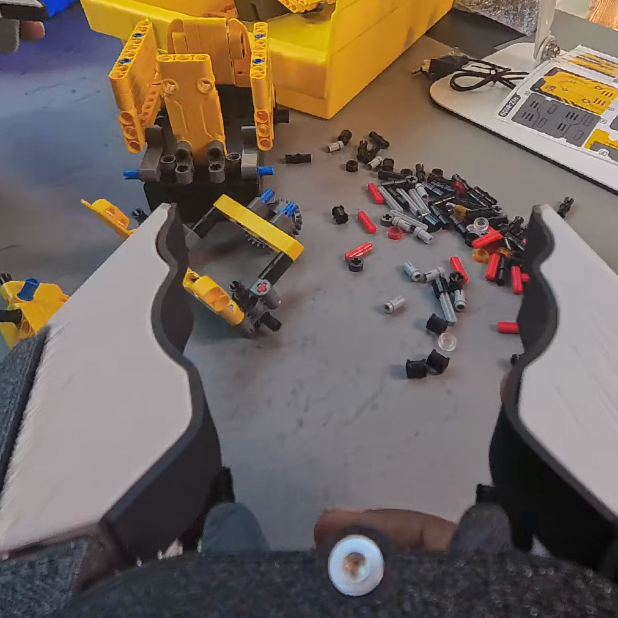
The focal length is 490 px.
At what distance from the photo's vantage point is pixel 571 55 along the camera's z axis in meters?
0.38

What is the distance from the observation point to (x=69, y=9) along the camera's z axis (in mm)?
456

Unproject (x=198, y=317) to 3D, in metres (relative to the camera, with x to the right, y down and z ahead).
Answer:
(-0.047, 0.001, 0.230)

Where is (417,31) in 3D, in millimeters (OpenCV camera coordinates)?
(98, -248, 399)

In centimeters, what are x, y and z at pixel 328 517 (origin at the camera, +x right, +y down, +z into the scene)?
(0.9, 6.6, 17.2)

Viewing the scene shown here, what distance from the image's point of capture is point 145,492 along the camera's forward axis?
0.07 m

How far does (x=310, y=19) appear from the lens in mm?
434

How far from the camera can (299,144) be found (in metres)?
0.31

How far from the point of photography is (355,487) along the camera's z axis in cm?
18.1

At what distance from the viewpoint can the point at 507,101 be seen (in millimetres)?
331

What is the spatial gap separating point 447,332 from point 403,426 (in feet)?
0.17

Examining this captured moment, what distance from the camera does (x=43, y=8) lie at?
19.6 centimetres

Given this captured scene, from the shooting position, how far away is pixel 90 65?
385 millimetres
